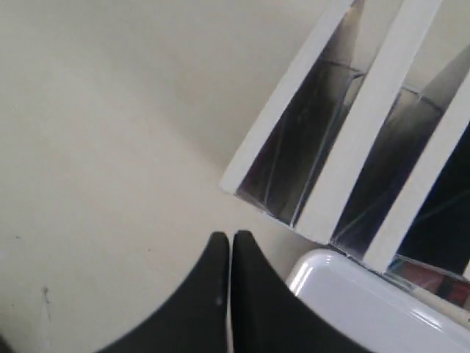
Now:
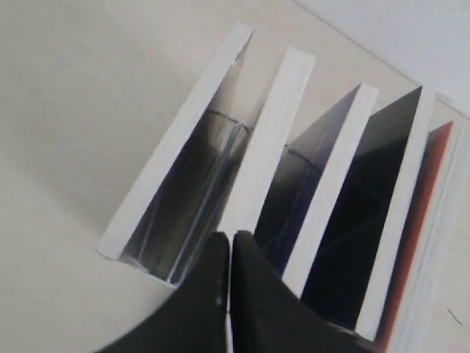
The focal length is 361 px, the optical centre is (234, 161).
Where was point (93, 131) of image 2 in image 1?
[223, 90]
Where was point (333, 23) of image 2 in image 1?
out of view
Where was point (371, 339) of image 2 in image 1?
out of view
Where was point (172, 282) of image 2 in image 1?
[293, 227]
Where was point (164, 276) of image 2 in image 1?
[287, 221]
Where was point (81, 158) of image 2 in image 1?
[214, 115]
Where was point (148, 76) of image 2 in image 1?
[271, 33]
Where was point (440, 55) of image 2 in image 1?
out of view
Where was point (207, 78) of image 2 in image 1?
[316, 27]
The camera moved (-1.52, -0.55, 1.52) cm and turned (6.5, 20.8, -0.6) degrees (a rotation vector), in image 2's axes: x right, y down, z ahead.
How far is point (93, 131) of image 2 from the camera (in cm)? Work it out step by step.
Same point in image 1: (223, 90)
Lens distortion: small
Without the rotation = (223, 90) rotated by (-6.5, -20.8, 0.6) degrees = (86, 127)
Shift in x = 86 - 93 = -7 px, too small to triangulate
Depth by eye ~ 38.9 cm
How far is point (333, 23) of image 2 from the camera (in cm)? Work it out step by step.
Same point in image 1: out of view, so can't triangulate
Depth by eye ~ 48.4 cm
